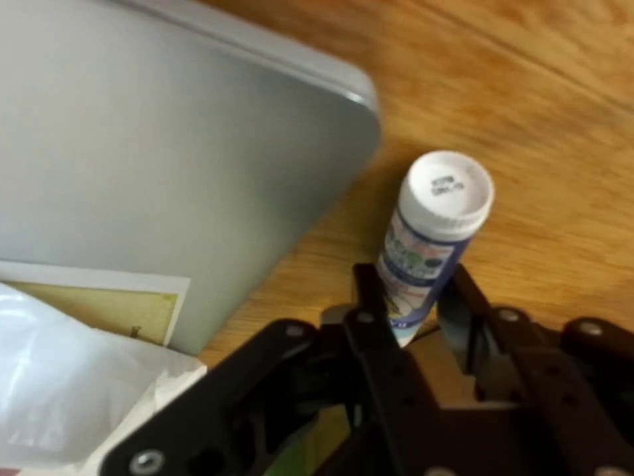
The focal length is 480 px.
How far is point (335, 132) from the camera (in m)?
0.103
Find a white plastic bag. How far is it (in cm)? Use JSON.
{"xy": [14, 376], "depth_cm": 12.5}
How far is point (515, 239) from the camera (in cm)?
17.3
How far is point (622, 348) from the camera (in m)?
0.112
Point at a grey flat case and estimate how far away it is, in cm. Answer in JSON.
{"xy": [127, 153], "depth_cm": 10.2}
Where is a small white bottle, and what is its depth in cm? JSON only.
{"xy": [446, 199], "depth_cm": 11.3}
